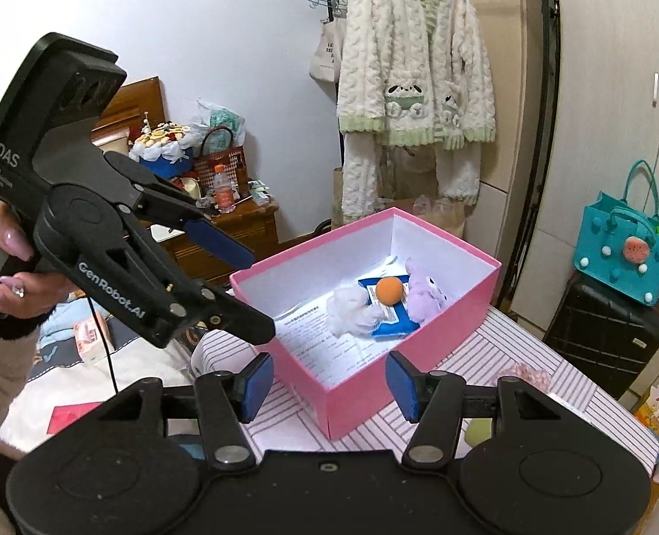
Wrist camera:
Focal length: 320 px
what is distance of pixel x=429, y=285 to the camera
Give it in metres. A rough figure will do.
About 0.43m.
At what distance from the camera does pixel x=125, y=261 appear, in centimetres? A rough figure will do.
About 12cm.
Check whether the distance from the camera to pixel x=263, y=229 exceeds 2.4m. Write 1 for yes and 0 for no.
0
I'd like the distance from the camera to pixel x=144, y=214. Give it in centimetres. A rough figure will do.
About 18cm.
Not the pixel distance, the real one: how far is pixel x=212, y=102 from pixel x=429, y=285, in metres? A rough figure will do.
About 1.22m.
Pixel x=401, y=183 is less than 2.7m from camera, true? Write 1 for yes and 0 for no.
1
